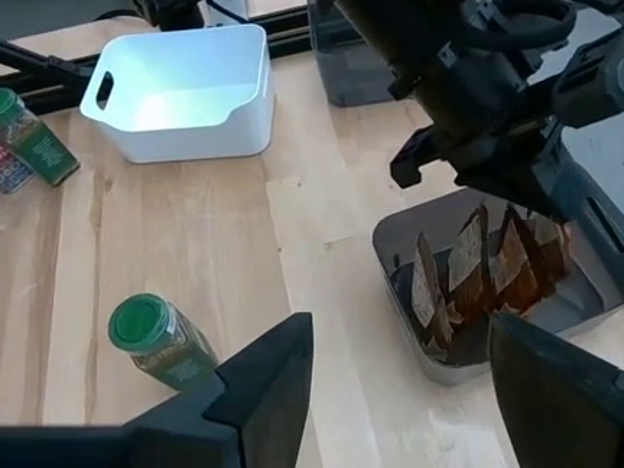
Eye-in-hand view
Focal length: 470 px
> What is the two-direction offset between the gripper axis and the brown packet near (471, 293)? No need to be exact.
Right: 7 centimeters, down: 10 centimeters
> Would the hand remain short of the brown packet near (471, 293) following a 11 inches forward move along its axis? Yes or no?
No
